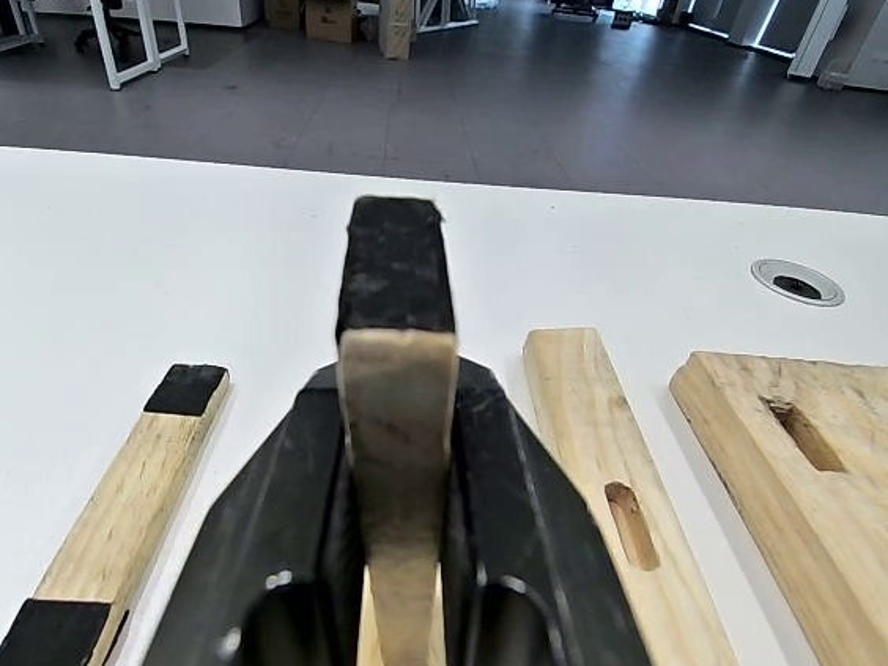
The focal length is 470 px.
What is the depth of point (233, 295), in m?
0.243
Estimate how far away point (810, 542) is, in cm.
14.6
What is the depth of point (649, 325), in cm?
25.4
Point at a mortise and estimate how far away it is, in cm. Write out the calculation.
Location: (633, 532)
Opposite edges: (616, 482), (646, 568)
Size in pixels = √((646 - 616)² + (568 - 482)²) = 91 px
Real size ≈ 2.7 cm
Depth = focal length · real size / size in pixels = 470 · 2.7 / 91 = 13.9 cm
